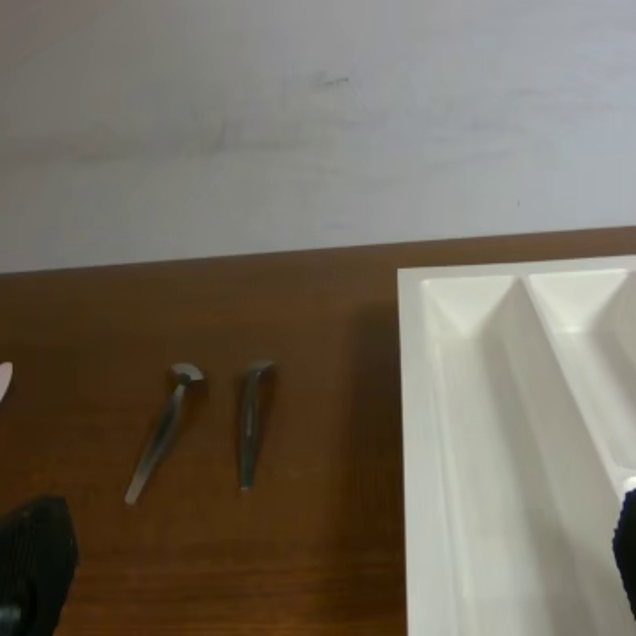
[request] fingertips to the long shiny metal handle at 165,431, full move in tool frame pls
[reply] left 0.121 metres; down 0.160 metres; forward 0.235 metres
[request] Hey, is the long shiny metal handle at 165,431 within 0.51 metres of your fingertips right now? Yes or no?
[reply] yes
